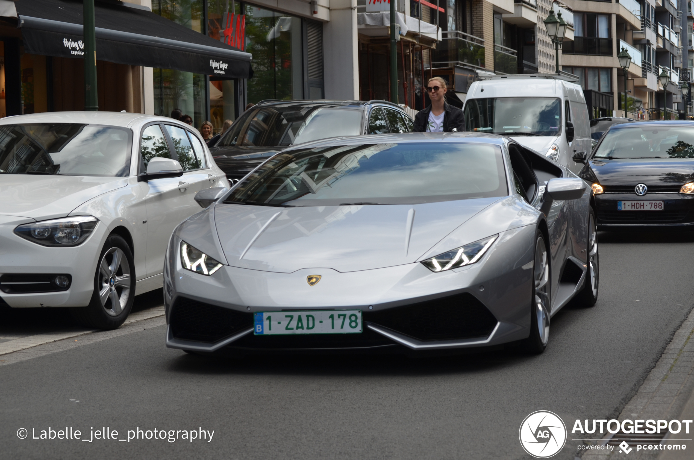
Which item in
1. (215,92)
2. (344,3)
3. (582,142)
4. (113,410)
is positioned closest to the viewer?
(113,410)

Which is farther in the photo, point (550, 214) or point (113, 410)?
point (550, 214)

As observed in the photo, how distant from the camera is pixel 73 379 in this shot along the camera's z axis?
551cm

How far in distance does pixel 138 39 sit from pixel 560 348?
37.1 ft

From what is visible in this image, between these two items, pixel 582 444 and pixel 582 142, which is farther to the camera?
pixel 582 142

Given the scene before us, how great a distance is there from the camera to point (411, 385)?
5051 mm

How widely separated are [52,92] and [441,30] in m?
22.4

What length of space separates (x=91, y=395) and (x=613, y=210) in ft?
31.3

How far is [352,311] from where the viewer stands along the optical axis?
16.5 feet

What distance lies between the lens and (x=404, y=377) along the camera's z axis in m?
5.24

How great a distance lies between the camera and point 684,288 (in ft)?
28.9

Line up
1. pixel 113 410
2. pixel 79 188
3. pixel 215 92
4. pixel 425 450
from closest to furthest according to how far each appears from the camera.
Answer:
pixel 425 450 → pixel 113 410 → pixel 79 188 → pixel 215 92

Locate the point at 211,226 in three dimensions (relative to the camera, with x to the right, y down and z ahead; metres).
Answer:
(-0.78, -0.02, 5.76)

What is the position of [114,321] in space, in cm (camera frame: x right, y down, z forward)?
(-171, 68, 740)

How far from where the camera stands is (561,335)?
6531 millimetres

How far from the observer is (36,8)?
47.1ft

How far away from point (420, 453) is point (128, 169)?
4823 mm

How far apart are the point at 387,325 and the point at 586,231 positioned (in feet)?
10.4

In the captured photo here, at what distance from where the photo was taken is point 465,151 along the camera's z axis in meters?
6.50

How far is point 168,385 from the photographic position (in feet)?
17.2

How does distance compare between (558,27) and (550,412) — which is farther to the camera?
(558,27)

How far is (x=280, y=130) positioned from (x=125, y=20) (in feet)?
17.3

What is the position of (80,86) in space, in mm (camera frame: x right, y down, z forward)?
(-5028, -2708, 18938)
